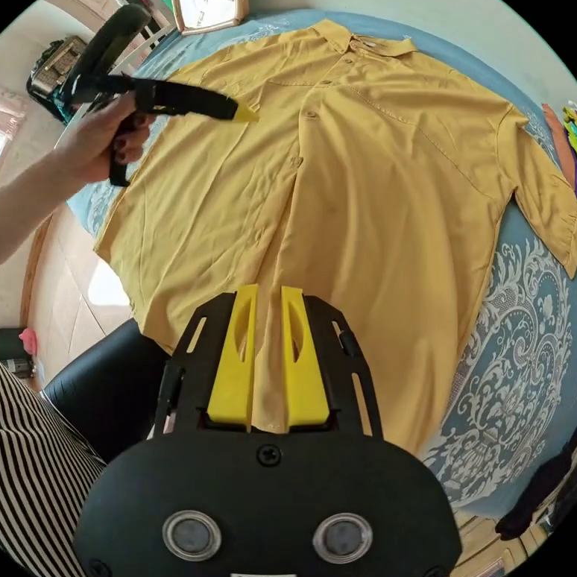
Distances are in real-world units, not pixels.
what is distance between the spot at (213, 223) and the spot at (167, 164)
19.1 centimeters.
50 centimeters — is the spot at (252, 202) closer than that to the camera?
Yep.
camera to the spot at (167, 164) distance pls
31.6 centimeters.
